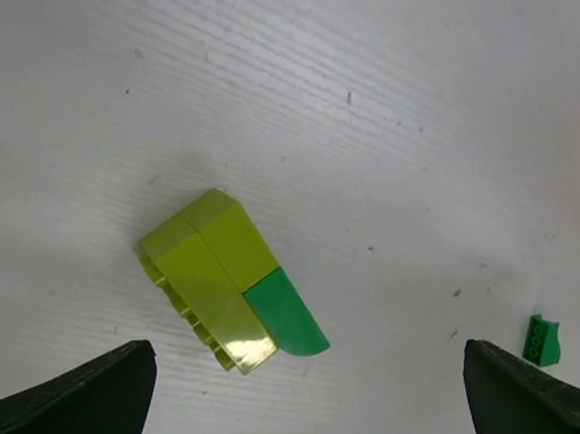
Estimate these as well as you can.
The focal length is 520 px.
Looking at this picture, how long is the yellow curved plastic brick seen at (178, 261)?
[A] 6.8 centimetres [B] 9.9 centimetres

[A]

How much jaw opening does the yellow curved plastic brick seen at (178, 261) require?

2.3 centimetres.

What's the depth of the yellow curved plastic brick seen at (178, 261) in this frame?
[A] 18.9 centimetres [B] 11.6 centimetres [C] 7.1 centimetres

[A]

